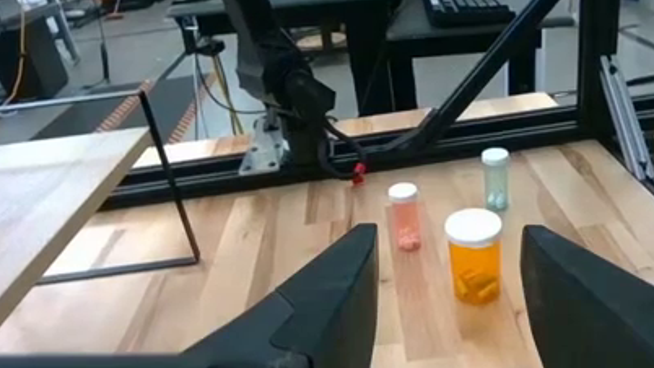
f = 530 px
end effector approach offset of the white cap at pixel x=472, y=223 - 27.4 cm
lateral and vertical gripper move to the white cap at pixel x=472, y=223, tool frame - right 4.3 cm, down 13.7 cm
